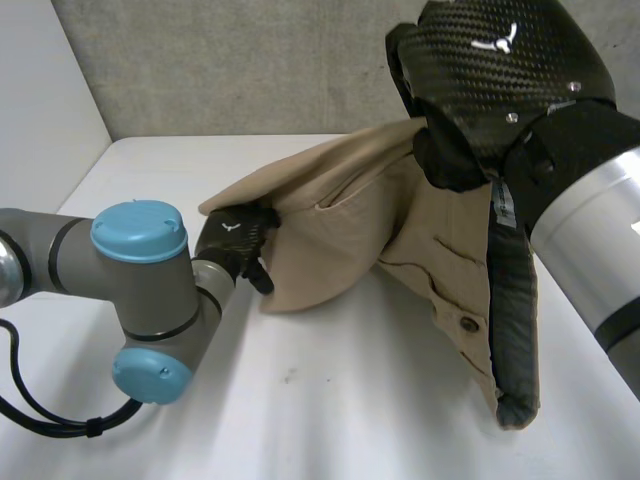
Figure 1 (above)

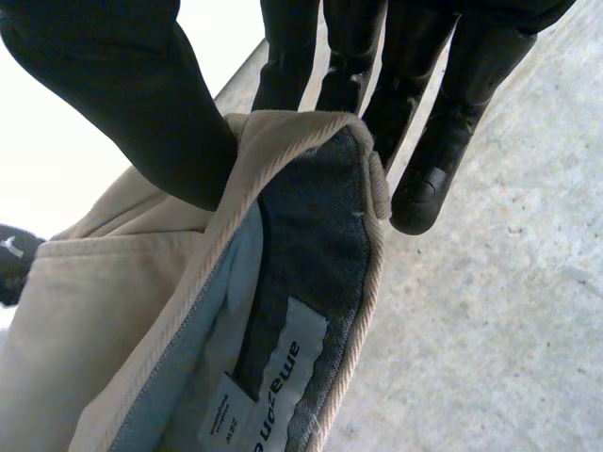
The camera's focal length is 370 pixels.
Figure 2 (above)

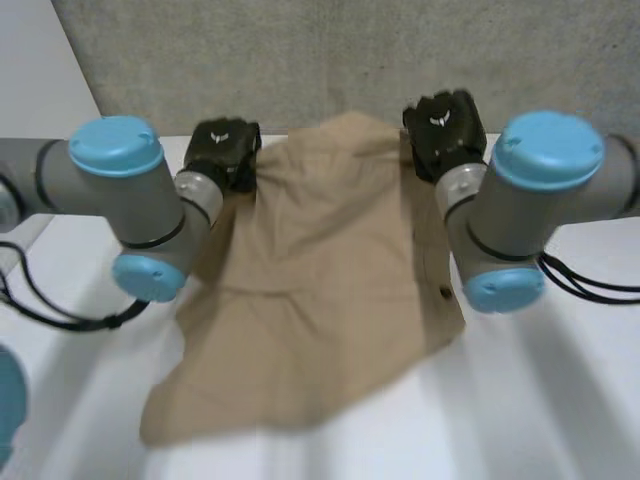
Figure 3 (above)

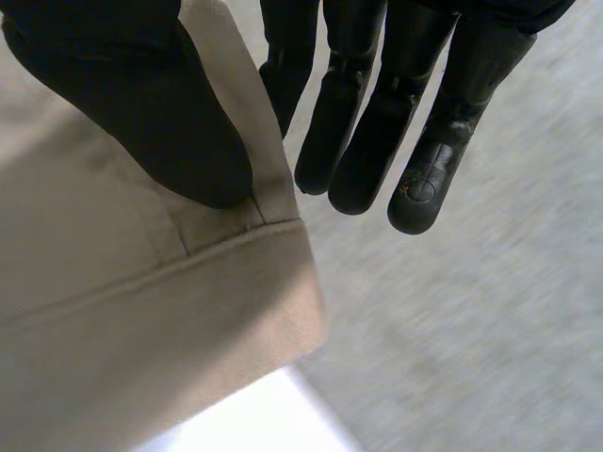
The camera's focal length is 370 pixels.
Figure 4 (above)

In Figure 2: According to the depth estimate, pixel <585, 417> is 59.6 cm from the camera.
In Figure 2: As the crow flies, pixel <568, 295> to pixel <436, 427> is 32.8 cm.
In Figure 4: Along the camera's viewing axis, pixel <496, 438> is 50.9 cm out.
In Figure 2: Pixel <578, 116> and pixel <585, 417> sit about 52.3 cm from each other.
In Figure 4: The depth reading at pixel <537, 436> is 49.9 cm.
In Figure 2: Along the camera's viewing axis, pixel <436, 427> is 66.6 cm out.
